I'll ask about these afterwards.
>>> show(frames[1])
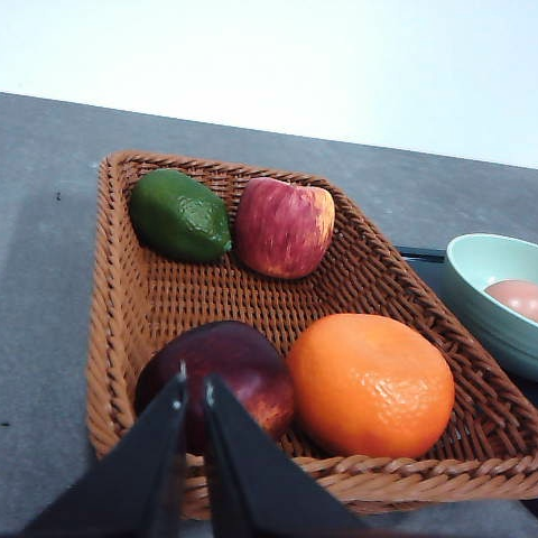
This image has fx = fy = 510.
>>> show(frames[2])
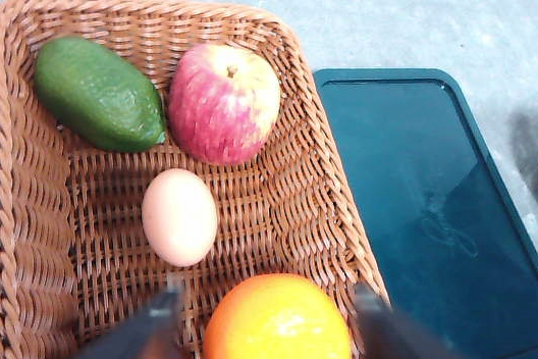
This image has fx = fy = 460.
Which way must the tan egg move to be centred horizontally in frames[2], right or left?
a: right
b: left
a
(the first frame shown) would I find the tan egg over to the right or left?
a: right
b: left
a
